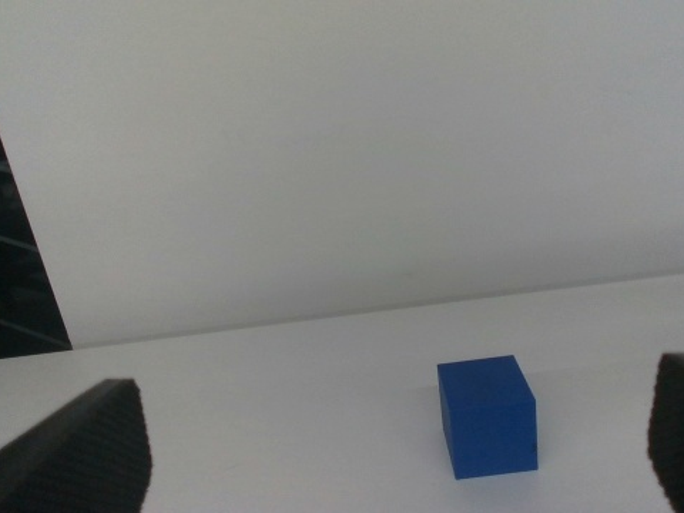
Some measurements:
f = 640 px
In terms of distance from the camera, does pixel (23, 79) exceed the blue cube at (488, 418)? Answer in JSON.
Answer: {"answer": true}
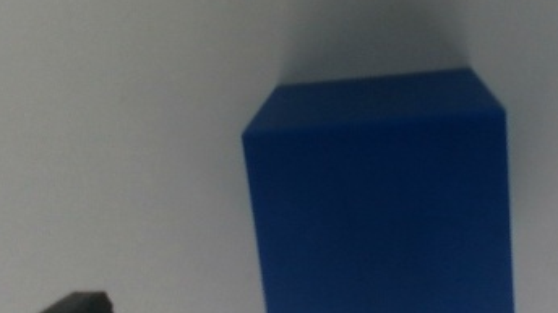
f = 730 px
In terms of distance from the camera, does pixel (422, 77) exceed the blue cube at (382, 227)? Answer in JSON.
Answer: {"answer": true}
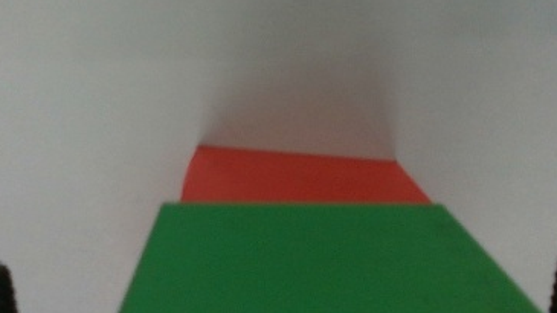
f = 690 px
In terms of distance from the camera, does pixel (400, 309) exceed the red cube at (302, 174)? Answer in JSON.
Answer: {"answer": false}
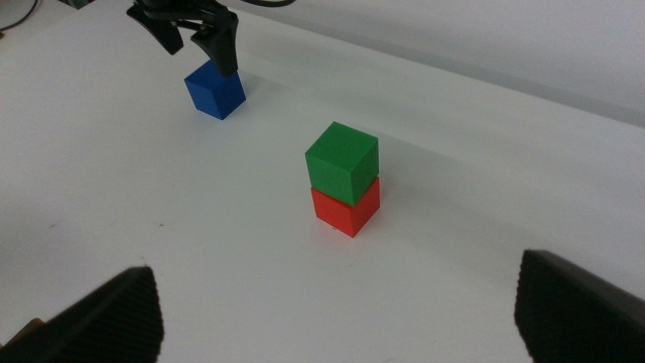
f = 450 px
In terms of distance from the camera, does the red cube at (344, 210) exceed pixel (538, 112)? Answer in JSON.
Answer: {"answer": false}
